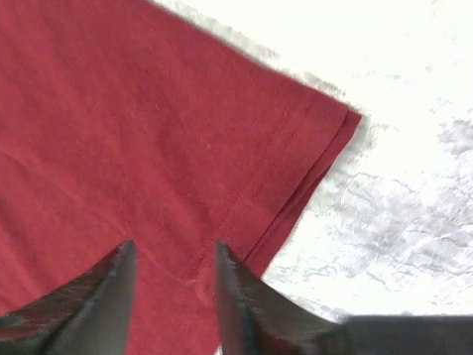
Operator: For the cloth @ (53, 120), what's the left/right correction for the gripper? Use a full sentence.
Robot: The lateral shift required before the jaws line up with the cloth is 7.1 centimetres to the left.
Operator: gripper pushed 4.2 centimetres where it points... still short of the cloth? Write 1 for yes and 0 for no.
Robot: 1
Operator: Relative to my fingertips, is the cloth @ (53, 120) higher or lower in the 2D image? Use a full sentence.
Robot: In the 2D image, the cloth @ (53, 120) appears higher than the fingertips.
